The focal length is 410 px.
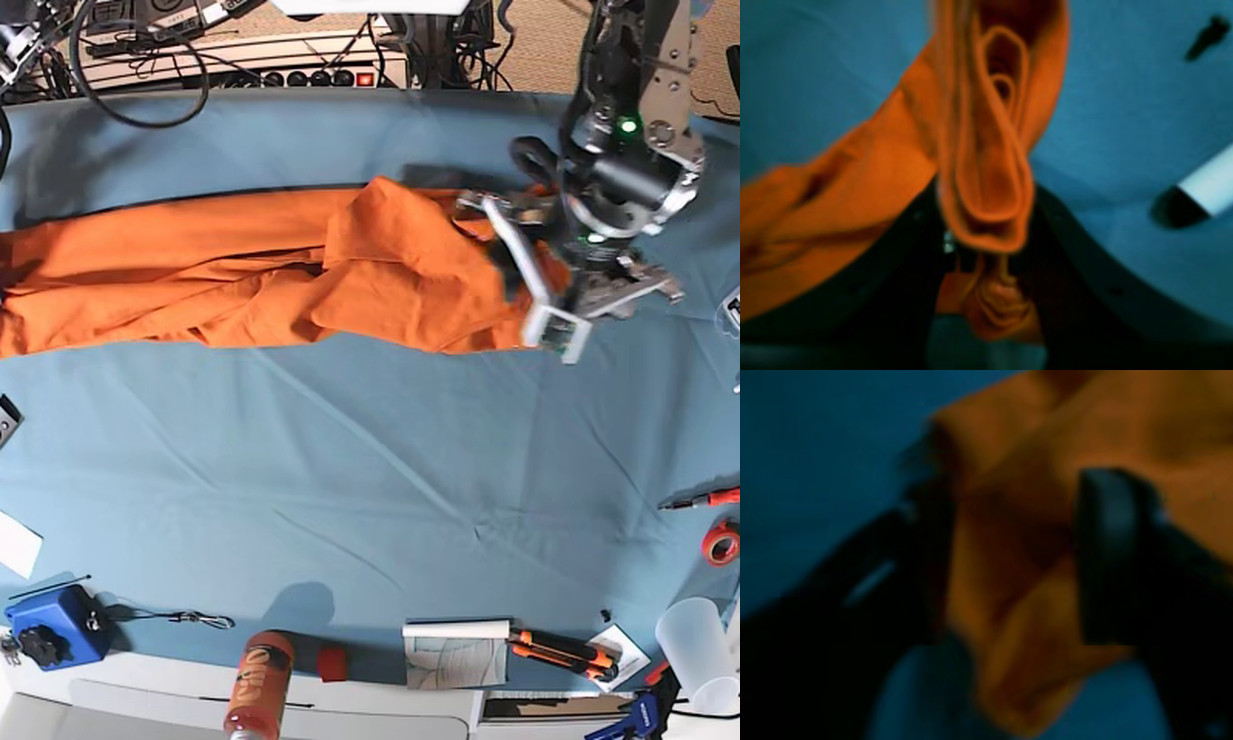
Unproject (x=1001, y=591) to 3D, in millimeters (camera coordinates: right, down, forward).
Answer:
(8, 19, 210)

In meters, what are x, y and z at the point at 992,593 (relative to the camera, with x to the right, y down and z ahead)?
(0.004, 0.019, 0.210)

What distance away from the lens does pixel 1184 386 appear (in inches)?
7.18

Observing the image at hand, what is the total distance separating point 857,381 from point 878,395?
15mm

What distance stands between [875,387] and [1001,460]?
8.9 centimetres

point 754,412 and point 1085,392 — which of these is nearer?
point 1085,392

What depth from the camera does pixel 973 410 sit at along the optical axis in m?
0.200

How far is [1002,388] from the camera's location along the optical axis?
205 millimetres

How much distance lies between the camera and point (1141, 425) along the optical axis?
0.181m

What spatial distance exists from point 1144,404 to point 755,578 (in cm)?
22.5

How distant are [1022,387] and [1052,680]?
0.144m

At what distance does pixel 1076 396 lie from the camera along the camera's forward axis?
0.628ft

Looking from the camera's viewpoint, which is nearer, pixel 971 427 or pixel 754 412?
pixel 971 427

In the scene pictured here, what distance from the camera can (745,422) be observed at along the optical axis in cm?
24.2

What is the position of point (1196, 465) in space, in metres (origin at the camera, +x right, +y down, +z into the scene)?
(0.100, -0.042, 0.183)

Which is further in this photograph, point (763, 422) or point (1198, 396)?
point (763, 422)

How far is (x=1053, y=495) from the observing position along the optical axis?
180mm

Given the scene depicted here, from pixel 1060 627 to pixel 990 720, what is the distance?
2.79 inches

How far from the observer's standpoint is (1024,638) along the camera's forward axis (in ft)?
0.611

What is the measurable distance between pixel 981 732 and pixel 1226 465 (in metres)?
0.180

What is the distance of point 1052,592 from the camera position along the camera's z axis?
184mm
